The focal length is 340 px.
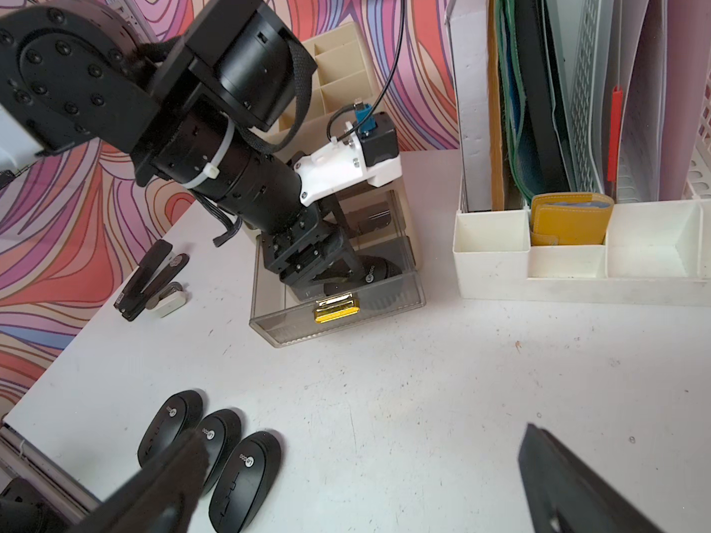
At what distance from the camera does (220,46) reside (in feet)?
0.699

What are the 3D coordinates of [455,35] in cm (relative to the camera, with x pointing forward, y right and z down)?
(36.6, 11.3, -24.2)

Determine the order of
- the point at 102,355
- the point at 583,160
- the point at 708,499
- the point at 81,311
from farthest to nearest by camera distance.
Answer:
1. the point at 81,311
2. the point at 102,355
3. the point at 583,160
4. the point at 708,499

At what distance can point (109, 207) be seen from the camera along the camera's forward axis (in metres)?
0.767

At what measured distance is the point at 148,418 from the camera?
51.6 centimetres

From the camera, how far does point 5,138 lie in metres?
0.195

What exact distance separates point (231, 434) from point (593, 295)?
47.9 cm

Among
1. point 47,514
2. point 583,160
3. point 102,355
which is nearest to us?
point 583,160

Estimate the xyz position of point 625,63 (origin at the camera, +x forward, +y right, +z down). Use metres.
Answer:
(0.281, 0.237, -0.166)

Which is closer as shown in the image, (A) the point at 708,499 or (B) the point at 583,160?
(A) the point at 708,499

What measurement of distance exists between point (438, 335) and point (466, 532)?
7.69 inches

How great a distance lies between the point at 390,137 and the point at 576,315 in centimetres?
31.3

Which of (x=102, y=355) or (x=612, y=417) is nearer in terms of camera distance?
(x=612, y=417)

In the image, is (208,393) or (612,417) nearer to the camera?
(612,417)

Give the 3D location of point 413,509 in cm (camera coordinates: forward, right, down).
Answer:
(34.2, 5.9, 22.6)

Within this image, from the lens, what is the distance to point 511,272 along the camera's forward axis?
40.8cm

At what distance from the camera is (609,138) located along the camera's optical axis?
1.064 ft

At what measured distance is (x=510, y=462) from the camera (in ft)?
1.109

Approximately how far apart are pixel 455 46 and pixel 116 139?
350 mm

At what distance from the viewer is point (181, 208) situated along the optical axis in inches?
35.93

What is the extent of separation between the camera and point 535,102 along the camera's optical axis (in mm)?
318

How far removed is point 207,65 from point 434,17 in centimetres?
49.2

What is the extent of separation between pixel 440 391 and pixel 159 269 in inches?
24.20
